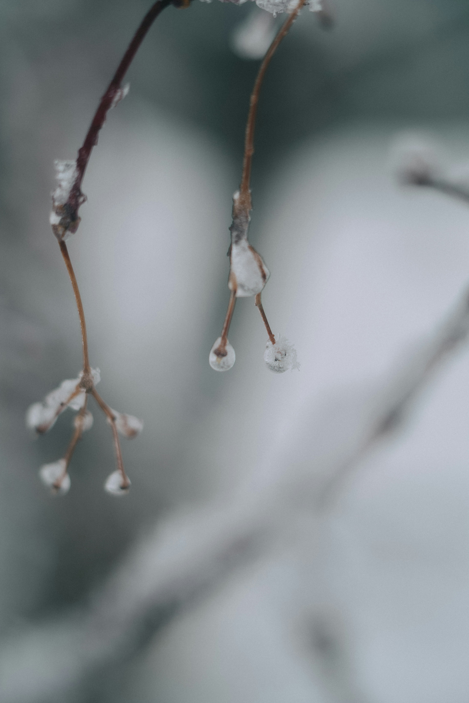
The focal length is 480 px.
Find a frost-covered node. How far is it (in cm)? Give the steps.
Location: (245, 258)
Edges: (236, 190), (249, 296)
Apparent span = sqrt((249 - 236)^2 + (296 - 190)^2) = 107 px
Physical span: about 1.4 cm
Depth = focal length * physical span / apparent span = 480 * 1.4 / 107 = 6.3 cm
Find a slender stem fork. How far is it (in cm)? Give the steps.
Location: (78, 305)
Edges: (62, 240), (89, 372)
Apparent span = sqrt((89 - 62)^2 + (372 - 240)^2) = 135 px
Physical span: about 1.9 cm
Depth = focal length * physical span / apparent span = 480 * 1.9 / 135 = 6.8 cm
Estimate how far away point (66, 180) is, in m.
0.066
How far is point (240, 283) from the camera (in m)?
0.060
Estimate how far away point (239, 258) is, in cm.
6.1
